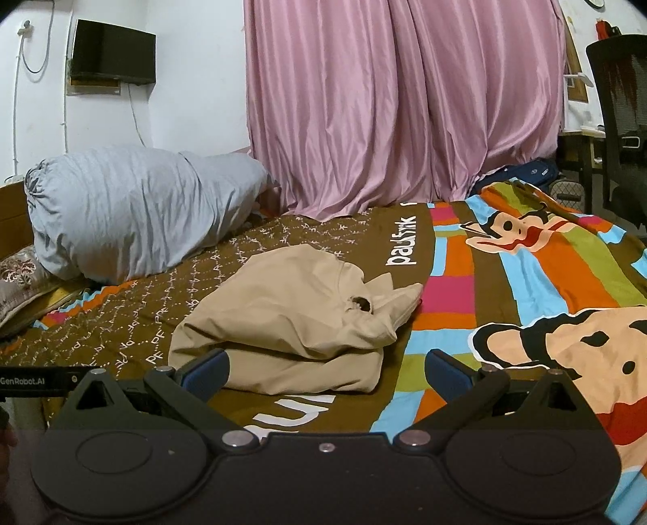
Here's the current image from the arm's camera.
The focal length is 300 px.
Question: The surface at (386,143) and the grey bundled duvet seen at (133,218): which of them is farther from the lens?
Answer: Probably the surface at (386,143).

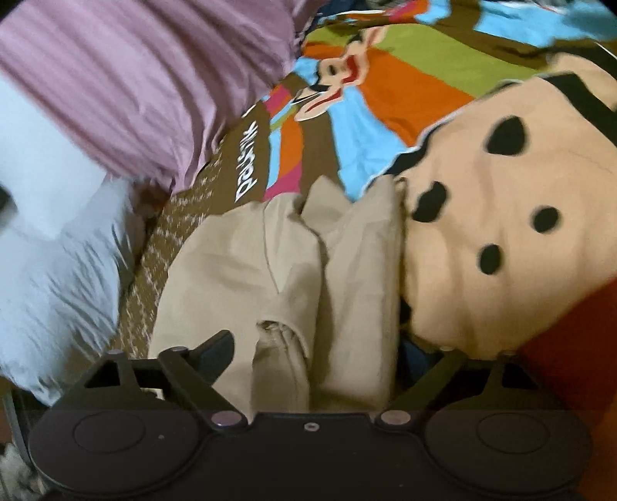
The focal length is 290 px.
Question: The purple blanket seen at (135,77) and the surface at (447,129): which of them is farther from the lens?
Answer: Probably the purple blanket seen at (135,77).

